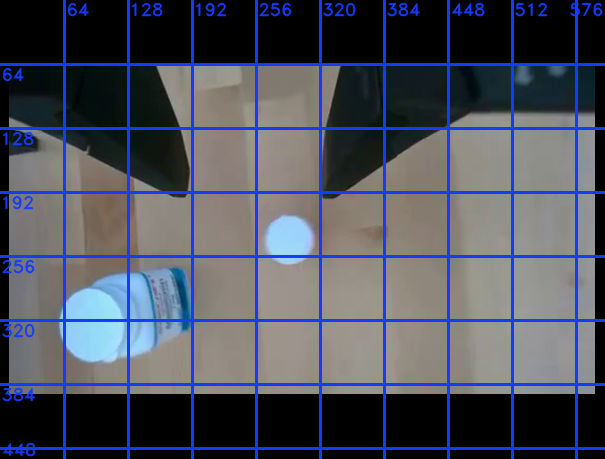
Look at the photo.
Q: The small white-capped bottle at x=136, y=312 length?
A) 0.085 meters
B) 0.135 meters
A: A)
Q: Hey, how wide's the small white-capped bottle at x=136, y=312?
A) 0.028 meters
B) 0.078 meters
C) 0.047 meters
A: C)
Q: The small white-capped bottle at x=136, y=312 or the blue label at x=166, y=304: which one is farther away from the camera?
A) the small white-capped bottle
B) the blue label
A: B)
